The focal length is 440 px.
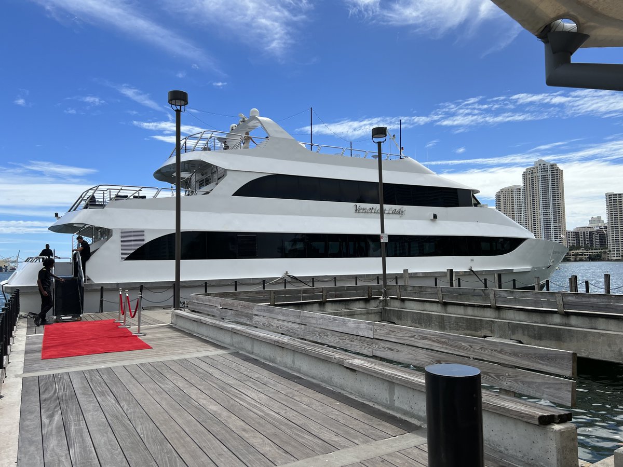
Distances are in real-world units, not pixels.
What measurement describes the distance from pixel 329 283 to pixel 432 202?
7.74 metres

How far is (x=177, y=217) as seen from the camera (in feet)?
40.2

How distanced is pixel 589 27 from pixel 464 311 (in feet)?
28.8

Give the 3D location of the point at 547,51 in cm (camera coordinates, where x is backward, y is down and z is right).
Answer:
(-512, -211, 274)

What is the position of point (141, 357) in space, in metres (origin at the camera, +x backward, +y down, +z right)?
(-7.12, 1.99, -2.74)

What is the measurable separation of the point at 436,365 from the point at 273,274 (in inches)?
606

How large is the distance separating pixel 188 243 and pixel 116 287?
2.89 m

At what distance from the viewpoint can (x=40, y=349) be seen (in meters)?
7.94

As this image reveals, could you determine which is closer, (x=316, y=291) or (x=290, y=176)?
(x=316, y=291)

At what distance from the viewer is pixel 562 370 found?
331 centimetres

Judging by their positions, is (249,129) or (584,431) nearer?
(584,431)

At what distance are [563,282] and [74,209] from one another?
44.7m

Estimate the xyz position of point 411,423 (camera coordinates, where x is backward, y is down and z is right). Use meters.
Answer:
(-3.98, 1.71, 0.90)

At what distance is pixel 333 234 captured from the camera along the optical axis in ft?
64.3

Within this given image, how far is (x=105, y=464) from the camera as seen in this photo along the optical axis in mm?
3342

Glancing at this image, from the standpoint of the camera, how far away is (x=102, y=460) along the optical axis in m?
3.40

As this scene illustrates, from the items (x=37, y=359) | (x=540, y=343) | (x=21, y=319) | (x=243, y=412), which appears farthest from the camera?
(x=21, y=319)

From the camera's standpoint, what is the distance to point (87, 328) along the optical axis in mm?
10484

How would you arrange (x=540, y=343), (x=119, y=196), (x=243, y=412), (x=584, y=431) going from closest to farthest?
(x=243, y=412)
(x=584, y=431)
(x=540, y=343)
(x=119, y=196)

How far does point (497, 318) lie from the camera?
11625mm

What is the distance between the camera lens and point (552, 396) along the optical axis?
3.18 m

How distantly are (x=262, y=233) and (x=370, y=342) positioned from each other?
13.2 metres

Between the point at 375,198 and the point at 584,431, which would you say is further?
the point at 375,198
